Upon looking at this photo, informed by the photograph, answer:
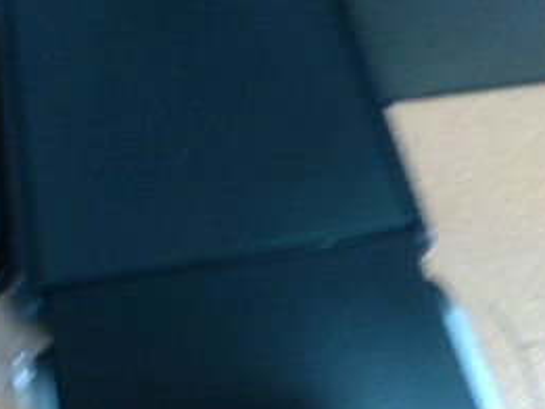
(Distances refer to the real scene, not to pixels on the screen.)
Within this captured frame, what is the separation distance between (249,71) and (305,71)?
19mm

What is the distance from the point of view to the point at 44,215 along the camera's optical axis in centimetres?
18.5

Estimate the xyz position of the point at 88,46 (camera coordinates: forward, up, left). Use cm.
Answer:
(21.0, 5.1, 5.9)

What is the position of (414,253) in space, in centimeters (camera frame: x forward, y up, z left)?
(19.0, -1.5, -4.2)

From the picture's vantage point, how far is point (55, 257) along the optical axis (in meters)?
0.180

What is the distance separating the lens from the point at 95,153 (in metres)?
0.195

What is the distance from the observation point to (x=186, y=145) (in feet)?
0.652

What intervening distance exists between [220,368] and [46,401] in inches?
1.76

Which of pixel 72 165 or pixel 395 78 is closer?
pixel 72 165

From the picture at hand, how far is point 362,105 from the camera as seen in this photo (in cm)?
21.0

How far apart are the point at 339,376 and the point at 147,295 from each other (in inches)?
2.26

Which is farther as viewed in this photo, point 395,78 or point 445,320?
point 395,78

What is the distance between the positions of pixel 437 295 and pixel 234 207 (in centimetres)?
6.5

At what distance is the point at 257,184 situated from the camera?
19.5cm

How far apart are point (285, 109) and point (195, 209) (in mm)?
46

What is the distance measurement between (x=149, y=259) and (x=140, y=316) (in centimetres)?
1.6

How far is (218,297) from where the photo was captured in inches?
7.08

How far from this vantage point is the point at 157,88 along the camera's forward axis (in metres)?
0.206

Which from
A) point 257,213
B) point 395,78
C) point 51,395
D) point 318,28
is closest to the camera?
point 51,395

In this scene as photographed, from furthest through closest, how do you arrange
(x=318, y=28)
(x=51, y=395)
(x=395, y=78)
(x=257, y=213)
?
(x=395, y=78) → (x=318, y=28) → (x=257, y=213) → (x=51, y=395)

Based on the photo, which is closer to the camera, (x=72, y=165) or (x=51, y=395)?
(x=51, y=395)

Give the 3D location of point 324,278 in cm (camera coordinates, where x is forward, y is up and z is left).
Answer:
(18.5, -2.2, -1.5)

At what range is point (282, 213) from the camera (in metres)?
0.192
